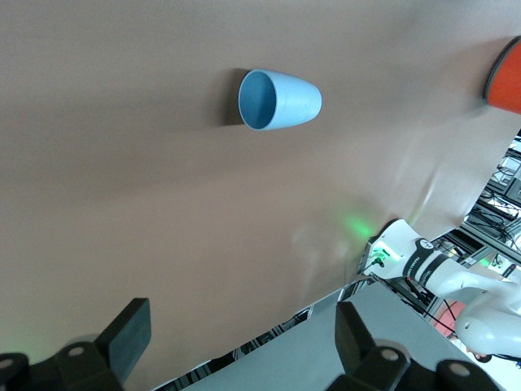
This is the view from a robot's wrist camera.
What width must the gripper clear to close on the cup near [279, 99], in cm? 7.0
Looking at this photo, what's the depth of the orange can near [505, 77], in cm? 81.5
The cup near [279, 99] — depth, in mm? 388
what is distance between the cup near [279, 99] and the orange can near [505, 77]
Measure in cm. 76.9
